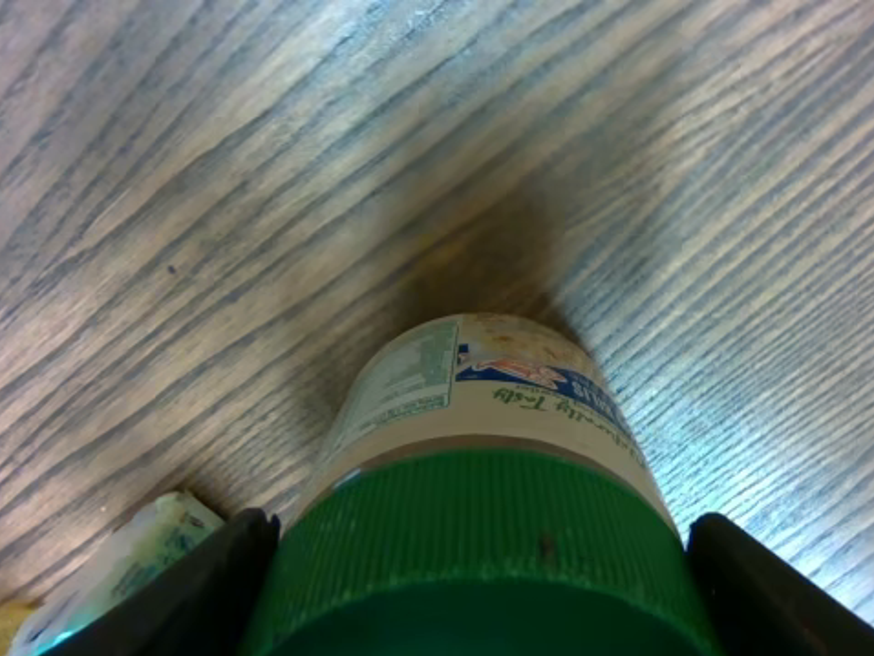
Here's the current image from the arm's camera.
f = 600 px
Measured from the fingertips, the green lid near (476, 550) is 0.034 m away.
